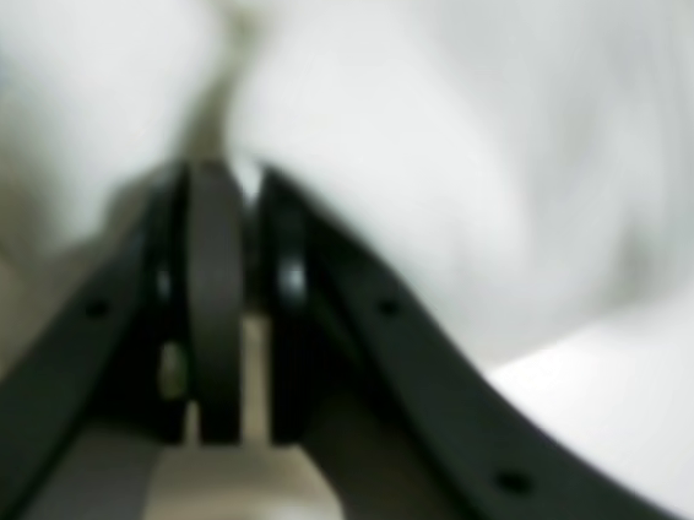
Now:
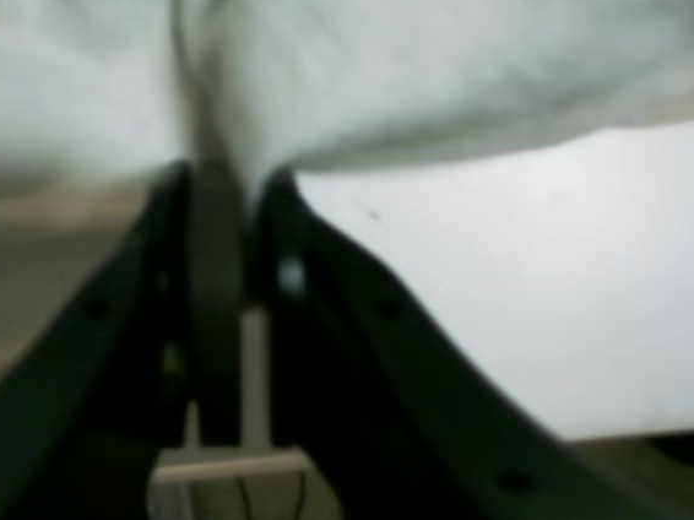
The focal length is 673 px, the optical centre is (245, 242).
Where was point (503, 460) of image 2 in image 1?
on the gripper
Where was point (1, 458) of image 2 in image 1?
on the gripper
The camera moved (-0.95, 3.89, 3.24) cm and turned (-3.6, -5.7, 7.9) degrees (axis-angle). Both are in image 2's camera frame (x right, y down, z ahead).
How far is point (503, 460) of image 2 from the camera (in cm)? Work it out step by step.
In image 1: it moves with the camera, so can't triangulate
Depth by eye ≈ 6.0 cm
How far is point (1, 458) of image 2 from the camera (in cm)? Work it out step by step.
In image 1: it moves with the camera, so can't triangulate
Depth by eye ≈ 6.1 cm
